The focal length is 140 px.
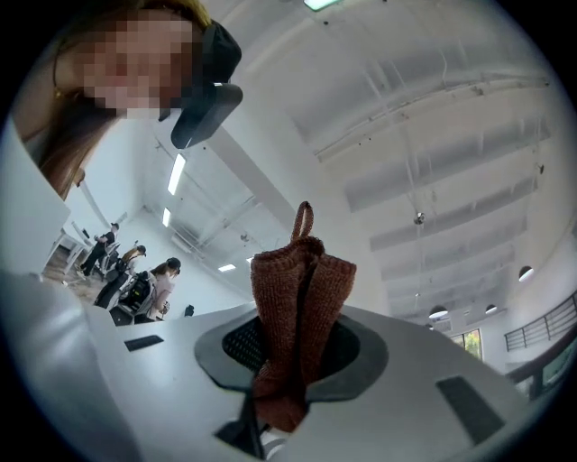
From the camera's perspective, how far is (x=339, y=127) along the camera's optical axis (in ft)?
5.38

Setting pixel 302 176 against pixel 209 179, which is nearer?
pixel 302 176

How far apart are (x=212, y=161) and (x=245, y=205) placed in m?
1.30

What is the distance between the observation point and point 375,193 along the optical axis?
2.33 meters

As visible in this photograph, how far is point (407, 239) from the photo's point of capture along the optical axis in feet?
9.32

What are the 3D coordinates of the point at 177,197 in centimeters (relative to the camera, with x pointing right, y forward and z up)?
(-375.4, 361.0, 118.4)

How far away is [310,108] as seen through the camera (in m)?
1.55

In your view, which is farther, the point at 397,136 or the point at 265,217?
the point at 265,217

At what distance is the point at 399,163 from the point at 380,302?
3.82 m

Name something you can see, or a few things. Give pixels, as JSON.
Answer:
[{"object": "rust-brown knitted cloth", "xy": [297, 303]}]

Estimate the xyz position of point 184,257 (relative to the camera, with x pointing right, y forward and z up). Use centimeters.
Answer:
(-488.0, 520.2, -109.7)

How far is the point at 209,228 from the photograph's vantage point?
449.1 cm

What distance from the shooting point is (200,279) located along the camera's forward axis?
17.988 feet

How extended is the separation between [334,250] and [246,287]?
650.4 cm

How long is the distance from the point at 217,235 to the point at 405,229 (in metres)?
5.77

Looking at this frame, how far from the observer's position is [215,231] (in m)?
4.49

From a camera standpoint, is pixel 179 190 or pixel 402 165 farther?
pixel 179 190

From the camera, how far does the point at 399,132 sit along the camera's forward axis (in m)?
1.44
